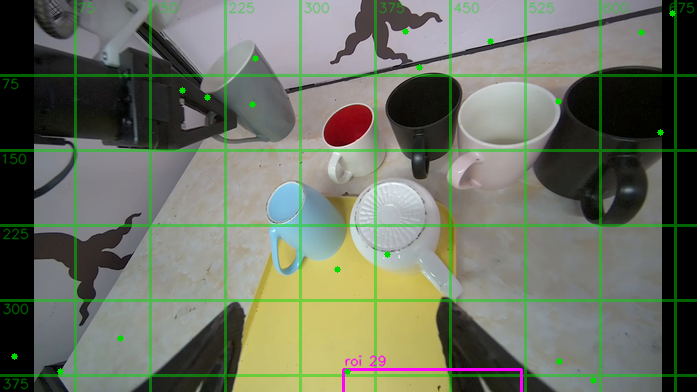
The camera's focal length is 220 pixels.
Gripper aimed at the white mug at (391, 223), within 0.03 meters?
No.

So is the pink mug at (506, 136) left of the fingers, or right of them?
Right.

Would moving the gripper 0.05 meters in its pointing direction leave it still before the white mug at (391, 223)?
Yes.

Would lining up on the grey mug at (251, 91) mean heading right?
No.

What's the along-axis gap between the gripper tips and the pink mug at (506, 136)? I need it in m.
0.206 meters.

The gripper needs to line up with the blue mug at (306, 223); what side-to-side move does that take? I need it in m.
0.037 meters left.

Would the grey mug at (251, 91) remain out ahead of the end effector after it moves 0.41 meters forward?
No.

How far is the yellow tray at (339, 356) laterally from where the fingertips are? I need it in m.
0.003 meters right.

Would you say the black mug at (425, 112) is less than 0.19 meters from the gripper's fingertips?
No.

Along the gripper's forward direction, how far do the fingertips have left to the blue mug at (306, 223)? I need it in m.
0.157 meters.

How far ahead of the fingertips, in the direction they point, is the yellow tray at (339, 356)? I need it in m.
0.085 meters.

